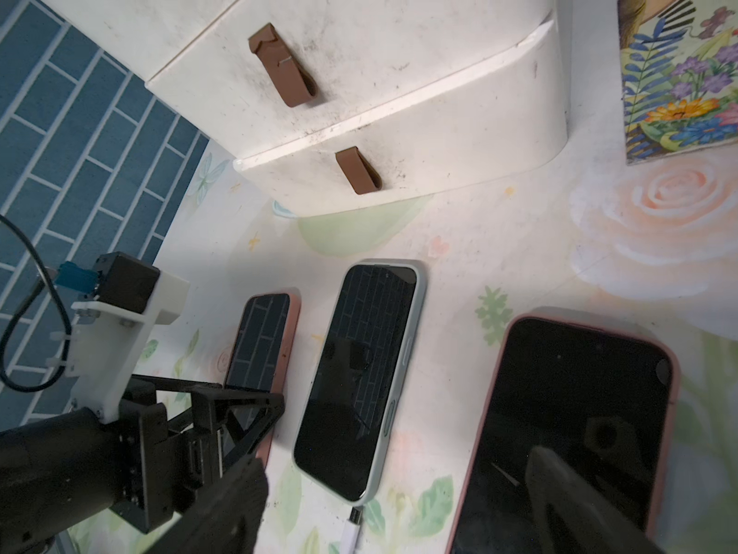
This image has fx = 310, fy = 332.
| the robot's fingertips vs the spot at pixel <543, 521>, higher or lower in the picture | higher |
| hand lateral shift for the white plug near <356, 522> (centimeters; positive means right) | -2.1 |
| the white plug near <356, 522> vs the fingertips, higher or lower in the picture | lower |
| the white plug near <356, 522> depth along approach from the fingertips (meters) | 0.049 |
